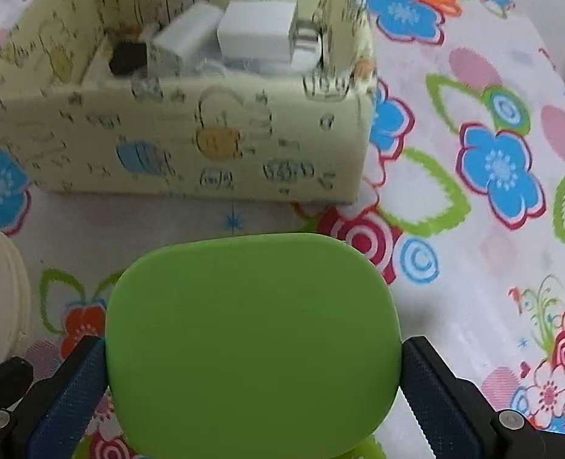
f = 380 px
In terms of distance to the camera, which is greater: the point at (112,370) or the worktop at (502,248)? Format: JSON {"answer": "worktop at (502,248)"}
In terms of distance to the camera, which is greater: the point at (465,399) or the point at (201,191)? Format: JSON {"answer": "point at (201,191)"}
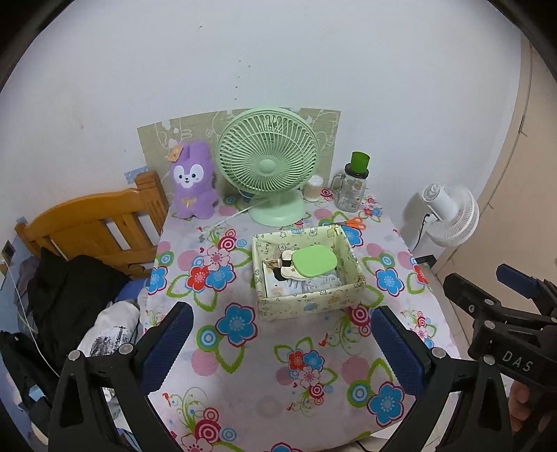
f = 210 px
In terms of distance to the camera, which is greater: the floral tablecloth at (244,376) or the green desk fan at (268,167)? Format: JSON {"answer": "green desk fan"}
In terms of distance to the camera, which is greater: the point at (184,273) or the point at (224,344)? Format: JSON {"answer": "point at (184,273)"}
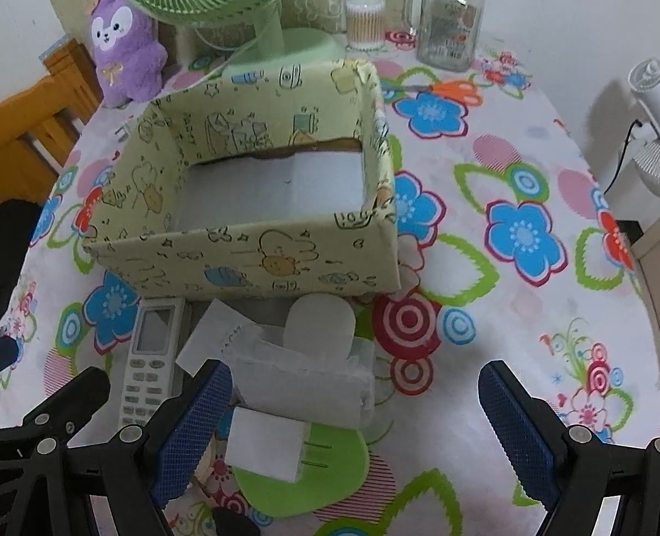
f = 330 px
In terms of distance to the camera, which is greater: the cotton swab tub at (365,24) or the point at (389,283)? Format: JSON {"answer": "cotton swab tub at (365,24)"}
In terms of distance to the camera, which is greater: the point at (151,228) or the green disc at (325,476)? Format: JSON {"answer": "point at (151,228)"}
